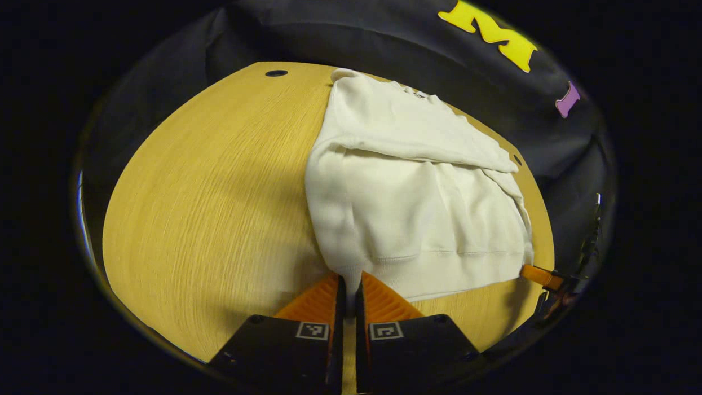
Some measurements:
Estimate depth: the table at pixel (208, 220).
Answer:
12.3 centimetres
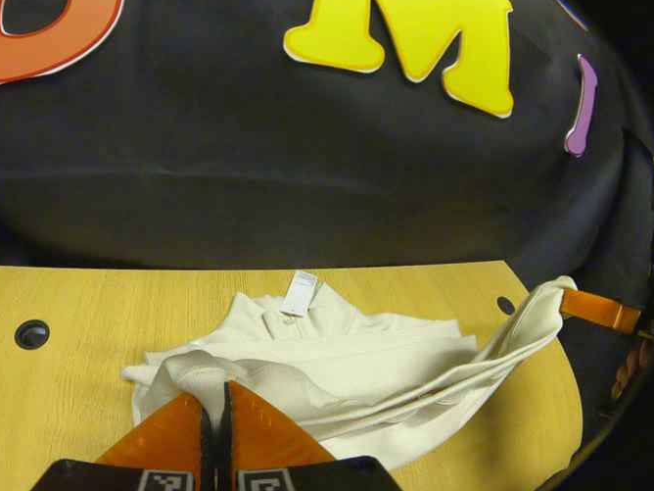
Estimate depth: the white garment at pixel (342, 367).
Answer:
35.7 centimetres
